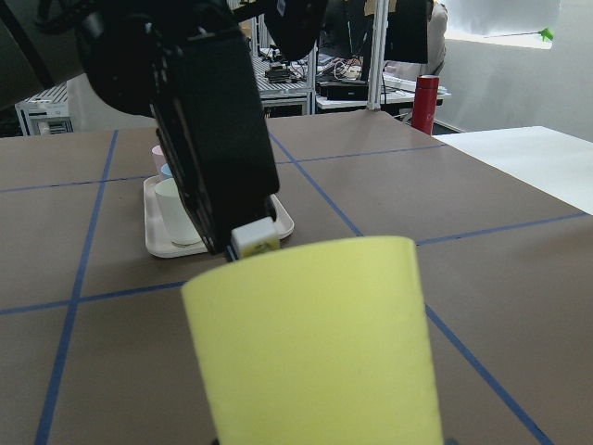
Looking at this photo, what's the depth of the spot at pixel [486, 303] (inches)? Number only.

20

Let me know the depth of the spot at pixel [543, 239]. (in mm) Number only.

643

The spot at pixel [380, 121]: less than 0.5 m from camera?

No.

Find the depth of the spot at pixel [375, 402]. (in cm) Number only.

12

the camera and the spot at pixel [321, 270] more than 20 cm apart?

No.

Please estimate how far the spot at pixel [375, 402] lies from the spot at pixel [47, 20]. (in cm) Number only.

24

